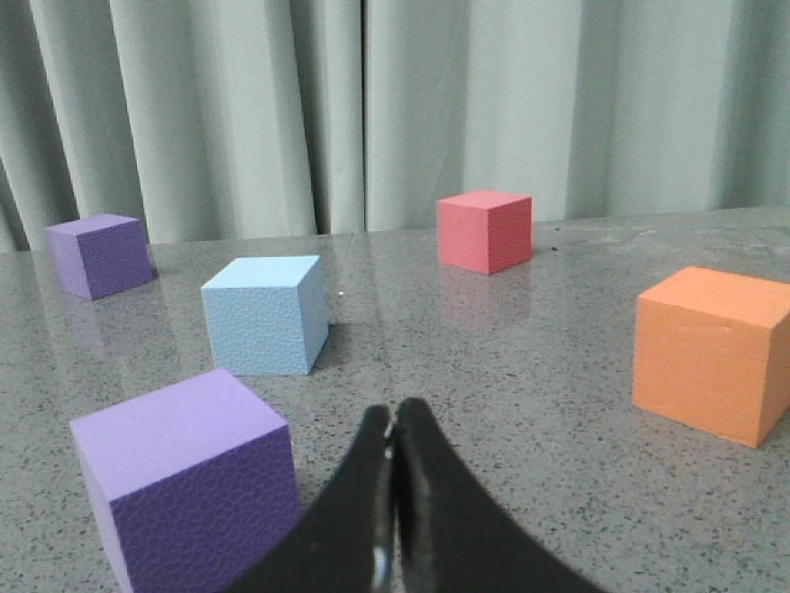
**With image x growing to the right, if the target is the orange cube at x=712, y=353 and the gripper is at the pebbled blue block at x=267, y=314, is the error (target x minus gripper x) negative or positive?**
positive

**Does the right half of the photo contain more or less of the orange cube at x=712, y=353 than the left half?**
more

**Using a camera frame where z increases straight out from the lens, is the z value of the purple cube at x=191, y=489 larger than that of the pebbled blue block at x=267, y=314?**
no

